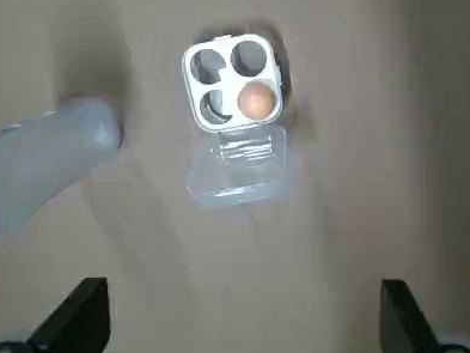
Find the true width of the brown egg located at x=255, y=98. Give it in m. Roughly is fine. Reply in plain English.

The physical width of the brown egg located at x=255, y=98 comes out to 0.04 meters.

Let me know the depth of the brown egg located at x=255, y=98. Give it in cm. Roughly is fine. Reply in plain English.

Relative to the camera, the brown egg located at x=255, y=98 sits at a depth of 50 centimeters.

